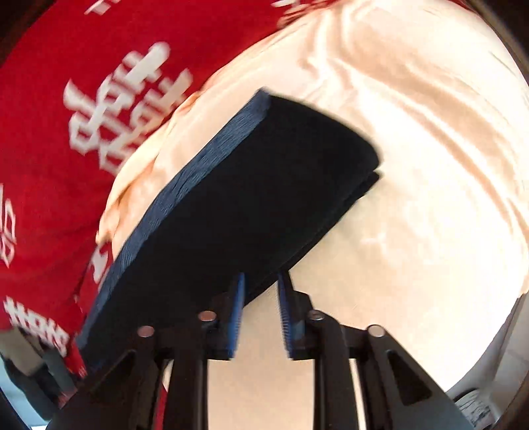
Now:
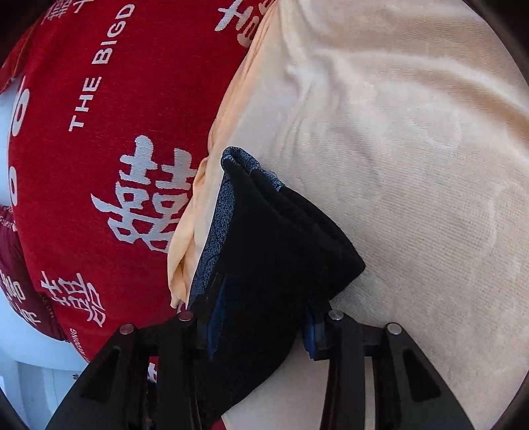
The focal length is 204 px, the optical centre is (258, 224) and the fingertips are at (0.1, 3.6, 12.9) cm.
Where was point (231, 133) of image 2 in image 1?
[235, 81]
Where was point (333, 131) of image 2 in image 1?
[343, 112]
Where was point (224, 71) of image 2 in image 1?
[254, 33]
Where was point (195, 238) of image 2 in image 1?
[156, 164]
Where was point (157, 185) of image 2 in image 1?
[146, 96]
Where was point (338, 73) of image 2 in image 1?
[351, 80]
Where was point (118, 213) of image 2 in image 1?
[89, 112]
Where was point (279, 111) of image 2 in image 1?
[295, 83]
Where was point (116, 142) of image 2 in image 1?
[133, 38]
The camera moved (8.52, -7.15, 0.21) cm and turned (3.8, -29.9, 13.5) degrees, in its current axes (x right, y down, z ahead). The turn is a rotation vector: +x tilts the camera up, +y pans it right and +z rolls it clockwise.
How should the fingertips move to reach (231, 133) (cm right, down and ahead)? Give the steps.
Same point in image 1: (235, 81)
Lens distortion: too large to triangulate
Depth by eye ≈ 24.6 cm
Right of the camera ≈ -3.6 cm
Down from the camera ≈ -12.0 cm
Offset = (right, down, depth) - fingertips = (-3.6, -12.0, 24.6) - (0.1, 3.6, 12.9) = (-3.7, -15.6, 11.7) cm
Between the fingers? no
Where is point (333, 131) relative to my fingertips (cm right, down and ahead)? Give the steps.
Same point in image 1: (343, 112)
Lens distortion: too large to triangulate
Depth by eye ≈ 11.7 cm
Right of the camera ≈ 4.9 cm
Down from the camera ≈ -6.2 cm
Offset = (right, down, depth) - fingertips = (4.9, -6.2, 11.7) - (0.1, 3.6, 12.9) = (4.8, -9.8, -1.2) cm
Between the fingers? no
